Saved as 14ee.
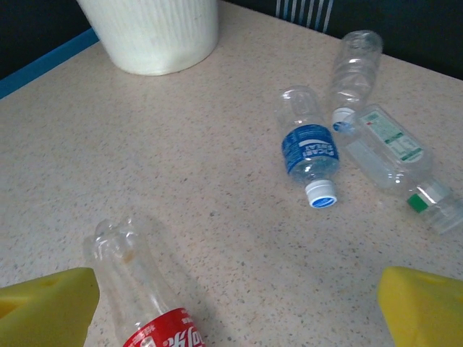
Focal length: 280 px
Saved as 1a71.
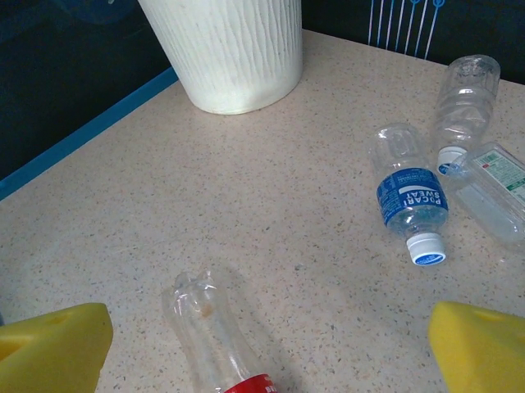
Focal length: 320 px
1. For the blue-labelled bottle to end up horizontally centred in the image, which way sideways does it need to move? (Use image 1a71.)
left
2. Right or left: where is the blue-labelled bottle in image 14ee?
right
